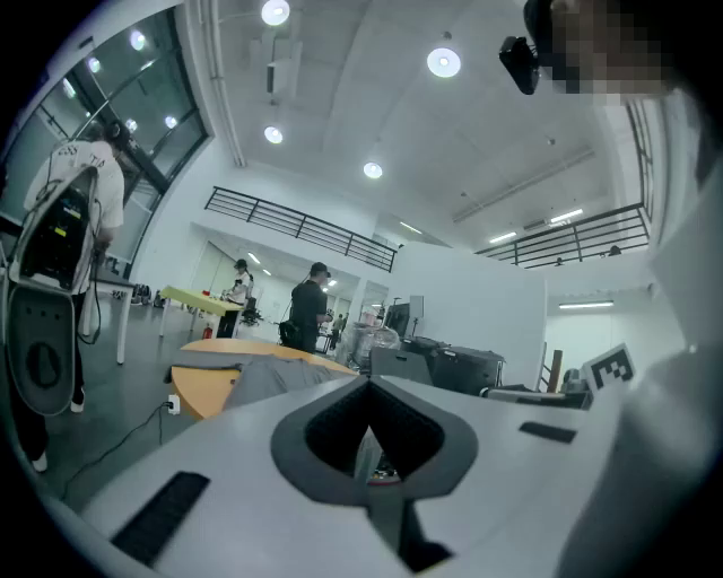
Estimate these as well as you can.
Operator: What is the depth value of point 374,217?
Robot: 18.2 feet.
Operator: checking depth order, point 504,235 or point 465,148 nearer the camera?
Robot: Point 465,148.
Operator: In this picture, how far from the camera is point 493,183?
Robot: Maybe 13.6 feet.
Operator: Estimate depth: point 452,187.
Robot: 15.9 feet from the camera.
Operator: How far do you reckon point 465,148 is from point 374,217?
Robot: About 11.5 feet.
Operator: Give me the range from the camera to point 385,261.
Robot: It's roughly 17.9 feet from the lens.
